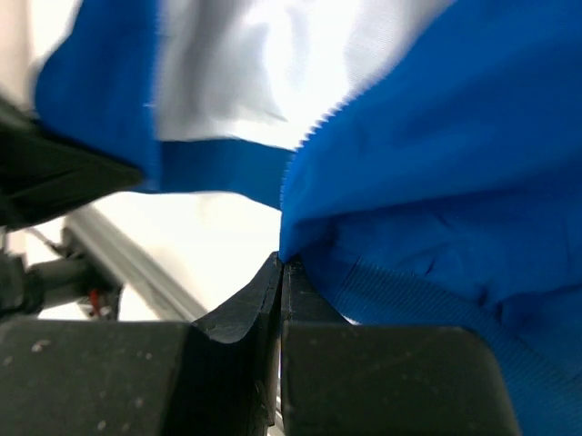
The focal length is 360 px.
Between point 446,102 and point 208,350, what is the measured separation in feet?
0.42

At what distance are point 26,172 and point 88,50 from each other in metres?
0.09

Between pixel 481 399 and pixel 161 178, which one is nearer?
pixel 481 399

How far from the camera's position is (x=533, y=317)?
143mm

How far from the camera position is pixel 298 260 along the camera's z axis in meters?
0.13

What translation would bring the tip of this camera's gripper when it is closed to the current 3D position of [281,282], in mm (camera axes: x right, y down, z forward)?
(1, 1, -42)

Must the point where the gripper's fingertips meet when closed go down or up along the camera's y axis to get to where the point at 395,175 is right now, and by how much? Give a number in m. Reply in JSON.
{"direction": "up", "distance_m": 0.035}

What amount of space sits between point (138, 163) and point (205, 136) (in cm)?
5.2

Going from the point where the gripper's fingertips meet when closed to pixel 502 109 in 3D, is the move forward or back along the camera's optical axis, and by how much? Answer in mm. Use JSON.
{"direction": "back", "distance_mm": 21}

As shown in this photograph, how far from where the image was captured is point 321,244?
154mm

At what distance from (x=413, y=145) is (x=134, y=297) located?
0.39 m

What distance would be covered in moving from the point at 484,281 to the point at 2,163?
27.0 centimetres

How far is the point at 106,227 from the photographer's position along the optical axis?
0.46 m

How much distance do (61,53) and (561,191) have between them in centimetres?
27.5

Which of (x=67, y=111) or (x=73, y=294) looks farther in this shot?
(x=73, y=294)

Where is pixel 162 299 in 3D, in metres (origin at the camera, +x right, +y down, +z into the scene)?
(-0.147, 0.090, 0.381)

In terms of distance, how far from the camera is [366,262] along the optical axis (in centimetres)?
15.5

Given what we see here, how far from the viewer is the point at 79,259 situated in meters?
0.49

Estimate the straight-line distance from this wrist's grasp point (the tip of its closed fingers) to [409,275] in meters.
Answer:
0.05

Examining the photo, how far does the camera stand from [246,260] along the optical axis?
0.925ft

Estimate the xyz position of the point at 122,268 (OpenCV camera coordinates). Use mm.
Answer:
(-220, 66, 440)

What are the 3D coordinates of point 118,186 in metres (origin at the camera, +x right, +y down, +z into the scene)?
(-0.130, -0.021, 0.256)

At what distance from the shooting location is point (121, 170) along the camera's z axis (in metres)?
0.25

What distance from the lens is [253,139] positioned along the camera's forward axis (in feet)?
0.79

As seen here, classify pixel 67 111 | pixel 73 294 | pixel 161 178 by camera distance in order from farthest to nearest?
pixel 73 294
pixel 161 178
pixel 67 111

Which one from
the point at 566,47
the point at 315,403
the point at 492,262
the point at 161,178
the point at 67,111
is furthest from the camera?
the point at 161,178

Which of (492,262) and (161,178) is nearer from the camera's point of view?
(492,262)
